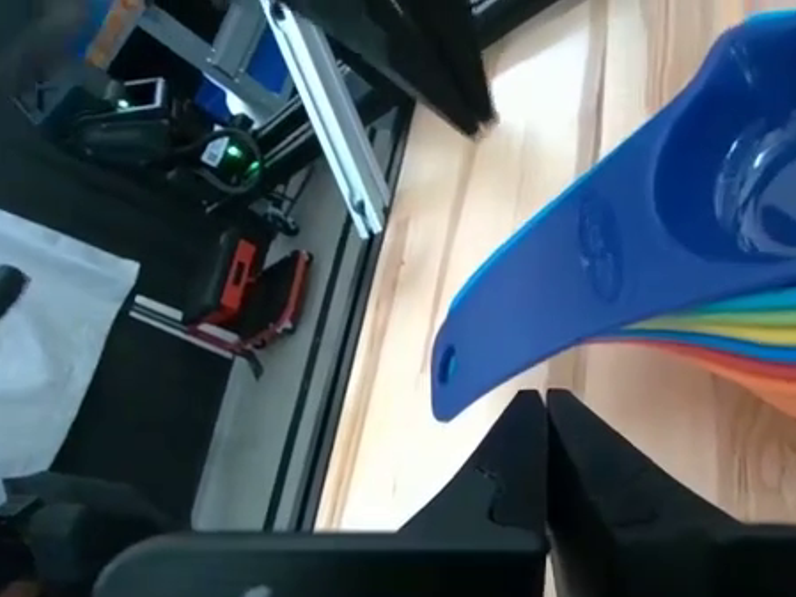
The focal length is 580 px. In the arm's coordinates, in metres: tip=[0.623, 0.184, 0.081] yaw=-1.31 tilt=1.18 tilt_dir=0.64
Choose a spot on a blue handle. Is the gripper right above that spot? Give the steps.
Blue handle: pixel (511, 325)
Where the gripper would land: (702, 512)
Gap right in the image ~ -0.009 m
Gap up in the image ~ 0.030 m
Image right, in the arm's axes = (cos(yaw), sin(yaw)) = (cos(-1.31), sin(-1.31)) = (0.258, -0.966)
Image up, in the arm's axes = (-sin(yaw), cos(yaw)) = (0.966, 0.258)
Move = gap right * image right + gap up * image up = -0.009 * (0.258, -0.966) + 0.030 * (0.966, 0.258) = (0.027, 0.016) m
Goal = tip + move = (0.623, 0.184) + (0.027, 0.016) = (0.650, 0.200) m
Distance to move = sqrt(0.027**2 + 0.016**2) = 0.031 m
Lined up (within 0.02 m)? 0.031 >= 0.02, so no
